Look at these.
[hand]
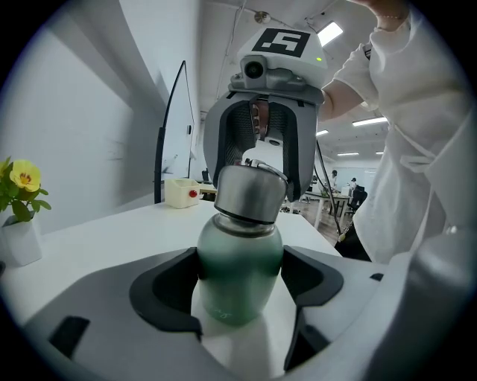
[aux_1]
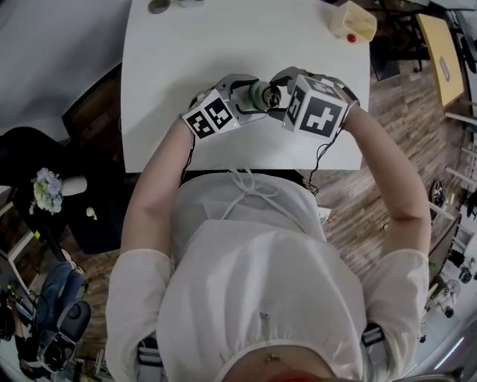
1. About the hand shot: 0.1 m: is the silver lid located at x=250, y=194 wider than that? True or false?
False
